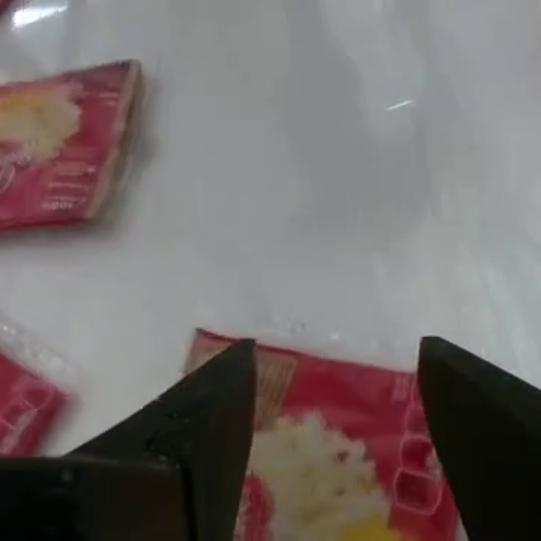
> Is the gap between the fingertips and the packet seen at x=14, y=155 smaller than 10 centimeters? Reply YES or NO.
NO
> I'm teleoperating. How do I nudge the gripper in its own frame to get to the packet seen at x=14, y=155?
left 16.1 centimeters / up 2.4 centimeters / forward 17.0 centimeters
